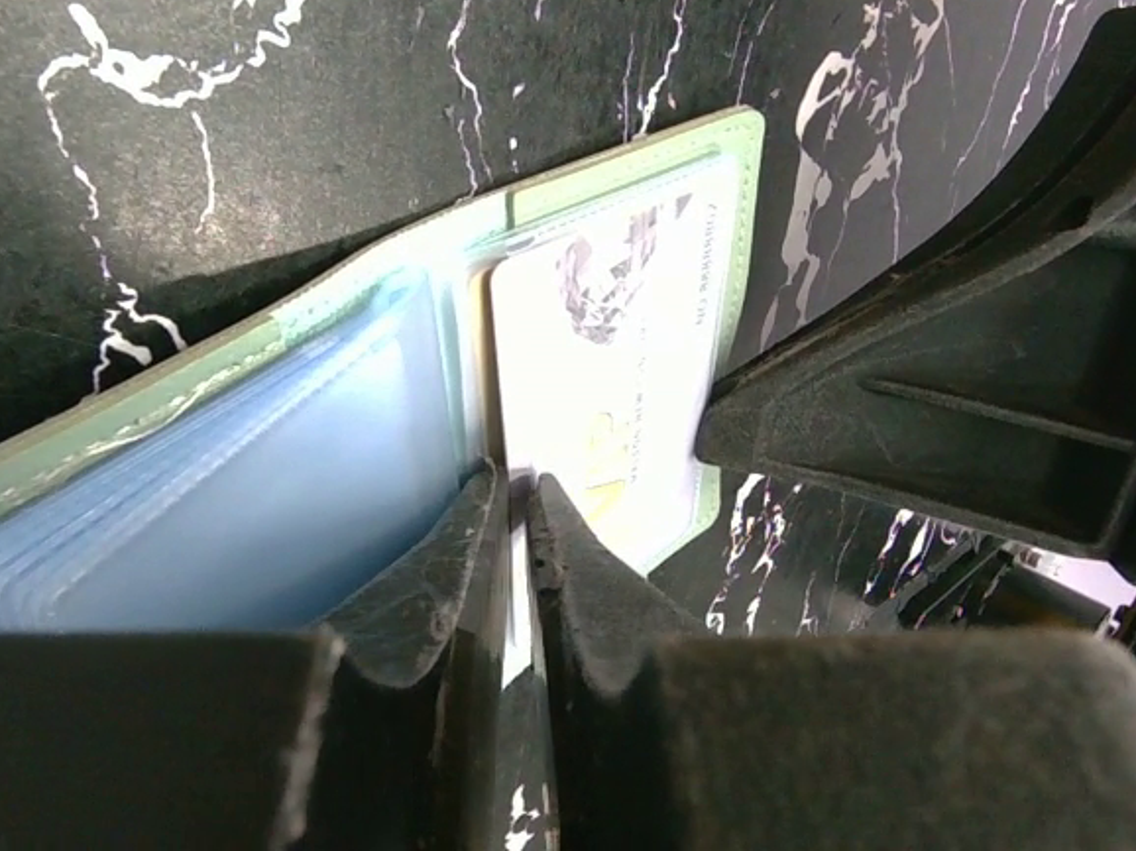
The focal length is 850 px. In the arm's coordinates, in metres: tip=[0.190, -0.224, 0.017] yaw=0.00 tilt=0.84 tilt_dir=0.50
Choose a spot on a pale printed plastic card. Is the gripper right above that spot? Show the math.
Pale printed plastic card: pixel (602, 360)
Where the gripper would land: (512, 488)
Error right in the image ~ 0.022 m
Error up in the image ~ 0.018 m
Image right, in the arm's axes = (cos(yaw), sin(yaw)) = (cos(0.00), sin(0.00)) = (1.000, 0.000)
Image up, in the arm's axes = (-sin(yaw), cos(yaw)) = (0.000, 1.000)
Move = error right * image right + error up * image up = 0.022 * (1.000, 0.000) + 0.018 * (0.000, 1.000) = (0.022, 0.018) m
Goal = tip + move = (0.190, -0.224) + (0.022, 0.018) = (0.212, -0.206) m
Distance to move = sqrt(0.022**2 + 0.018**2) = 0.028 m
Lined up (within 0.02 m)? 0.028 >= 0.02, so no
